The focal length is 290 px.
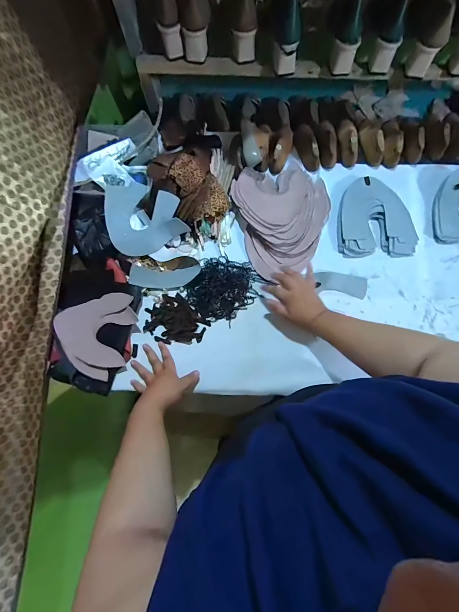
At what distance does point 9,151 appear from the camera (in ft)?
1.759

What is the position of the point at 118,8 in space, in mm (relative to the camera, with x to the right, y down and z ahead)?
(-251, -672, 663)

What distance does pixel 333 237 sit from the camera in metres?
0.709

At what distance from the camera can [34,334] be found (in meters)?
0.663

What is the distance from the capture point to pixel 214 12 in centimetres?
73.1

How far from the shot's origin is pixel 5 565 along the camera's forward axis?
575 mm

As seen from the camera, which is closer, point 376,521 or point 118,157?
point 376,521

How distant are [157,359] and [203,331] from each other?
0.118 meters

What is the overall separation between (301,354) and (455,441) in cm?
43.1

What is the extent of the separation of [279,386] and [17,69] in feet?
2.603

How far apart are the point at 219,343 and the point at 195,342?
53 mm

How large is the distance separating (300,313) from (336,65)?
59.5 centimetres

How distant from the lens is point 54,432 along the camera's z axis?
914 millimetres

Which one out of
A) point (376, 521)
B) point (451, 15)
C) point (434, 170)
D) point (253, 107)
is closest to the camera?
point (376, 521)

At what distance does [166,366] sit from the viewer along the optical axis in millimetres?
629

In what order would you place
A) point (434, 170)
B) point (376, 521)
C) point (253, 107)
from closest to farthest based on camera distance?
point (376, 521) → point (434, 170) → point (253, 107)

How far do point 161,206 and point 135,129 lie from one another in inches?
8.80

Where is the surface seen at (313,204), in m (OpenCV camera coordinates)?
(0.200, -0.241, 0.693)

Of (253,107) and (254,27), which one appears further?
(253,107)

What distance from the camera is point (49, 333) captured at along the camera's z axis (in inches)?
24.94

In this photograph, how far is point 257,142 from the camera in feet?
2.248

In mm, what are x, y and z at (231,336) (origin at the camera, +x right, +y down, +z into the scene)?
(5, 68, 659)

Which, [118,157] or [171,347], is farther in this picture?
[118,157]
